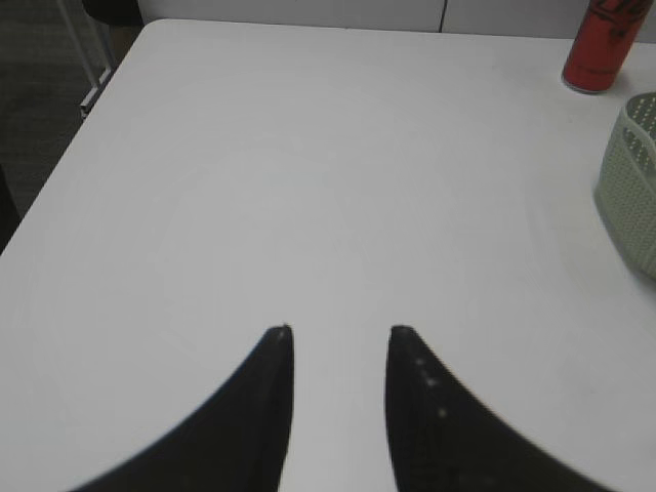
Question: How long would a straight line from the can at (605, 46) to the surface at (117, 87) be? (in cm)
Answer: about 55.9 cm

Question: In terms of distance from the camera, does the surface at (587, 392) exceed the can at (605, 46)?
Answer: no

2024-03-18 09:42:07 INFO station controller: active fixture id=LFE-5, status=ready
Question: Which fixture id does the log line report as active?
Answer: The active fixture id is LFE-5.

Question: Quick sanity check: the surface at (181, 76) more than 90 cm out from the camera?
Answer: no

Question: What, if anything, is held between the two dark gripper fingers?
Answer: The gripper isn't holding anything.

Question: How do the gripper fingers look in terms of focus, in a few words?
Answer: Dark and blurry

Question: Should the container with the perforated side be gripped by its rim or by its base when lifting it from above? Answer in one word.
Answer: Rim

